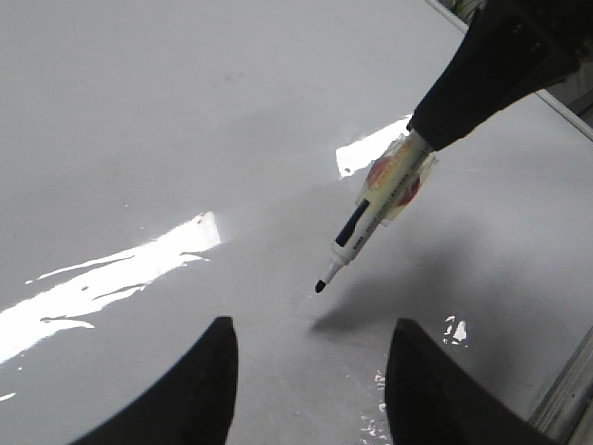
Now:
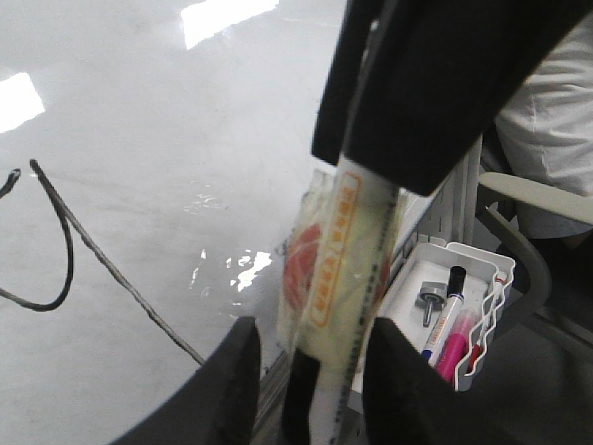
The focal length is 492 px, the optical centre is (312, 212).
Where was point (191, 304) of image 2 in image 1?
hidden
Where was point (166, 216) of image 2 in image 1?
hidden
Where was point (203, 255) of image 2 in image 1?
hidden
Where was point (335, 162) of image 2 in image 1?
moved
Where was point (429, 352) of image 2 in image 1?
out of view
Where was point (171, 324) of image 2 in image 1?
hidden
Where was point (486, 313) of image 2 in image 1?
out of view
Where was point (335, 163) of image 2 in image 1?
moved
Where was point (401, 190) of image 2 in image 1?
moved
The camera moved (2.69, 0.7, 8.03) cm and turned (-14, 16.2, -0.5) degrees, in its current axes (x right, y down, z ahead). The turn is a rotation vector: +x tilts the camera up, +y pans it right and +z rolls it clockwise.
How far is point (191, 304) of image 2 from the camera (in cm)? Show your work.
Same point in image 1: hidden, so can't triangulate
Estimated depth ≈ 21.8 cm
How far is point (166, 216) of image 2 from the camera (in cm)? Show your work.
Same point in image 1: hidden, so can't triangulate
Estimated depth ≈ 22.9 cm
